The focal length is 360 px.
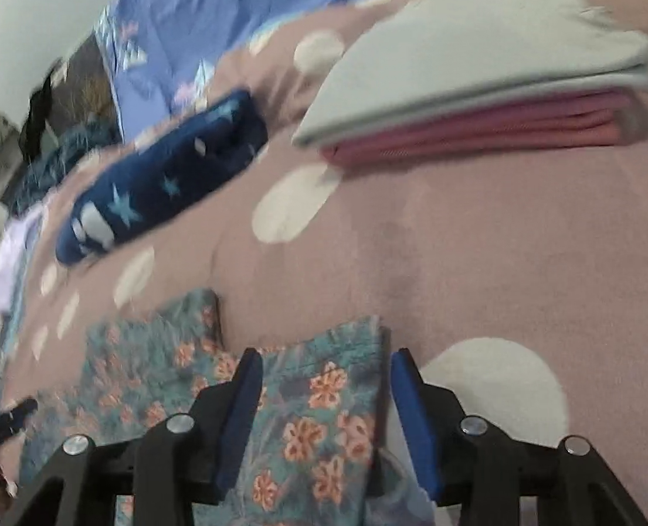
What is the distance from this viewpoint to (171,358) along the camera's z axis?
222mm

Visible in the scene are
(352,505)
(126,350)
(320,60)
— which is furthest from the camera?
(320,60)

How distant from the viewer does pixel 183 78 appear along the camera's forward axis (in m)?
0.832

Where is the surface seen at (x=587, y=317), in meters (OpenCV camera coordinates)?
(0.092, 0.019, 0.101)

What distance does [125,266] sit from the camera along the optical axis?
13.31 inches

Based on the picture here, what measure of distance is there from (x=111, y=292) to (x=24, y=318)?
20.77 inches

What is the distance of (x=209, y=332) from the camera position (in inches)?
8.29

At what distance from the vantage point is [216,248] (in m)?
0.254

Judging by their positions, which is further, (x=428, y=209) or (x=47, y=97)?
(x=47, y=97)

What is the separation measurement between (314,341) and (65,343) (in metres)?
0.378

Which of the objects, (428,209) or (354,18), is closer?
(428,209)

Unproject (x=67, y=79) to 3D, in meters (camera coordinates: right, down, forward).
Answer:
(-0.920, -0.659, 0.927)

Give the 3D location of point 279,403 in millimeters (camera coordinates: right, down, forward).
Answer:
(-20, 63, 151)

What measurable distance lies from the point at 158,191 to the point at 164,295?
7.10 inches

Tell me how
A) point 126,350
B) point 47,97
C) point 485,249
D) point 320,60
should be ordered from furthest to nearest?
point 47,97 > point 320,60 > point 126,350 > point 485,249

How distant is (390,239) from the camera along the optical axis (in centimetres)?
17.0

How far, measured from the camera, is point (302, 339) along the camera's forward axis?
0.543ft

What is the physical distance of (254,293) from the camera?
0.205 meters

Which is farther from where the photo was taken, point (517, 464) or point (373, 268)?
point (373, 268)

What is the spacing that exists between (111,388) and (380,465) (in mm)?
236

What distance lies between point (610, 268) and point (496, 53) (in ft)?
0.452

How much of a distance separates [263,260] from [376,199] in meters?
0.076

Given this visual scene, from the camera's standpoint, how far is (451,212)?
0.162 meters
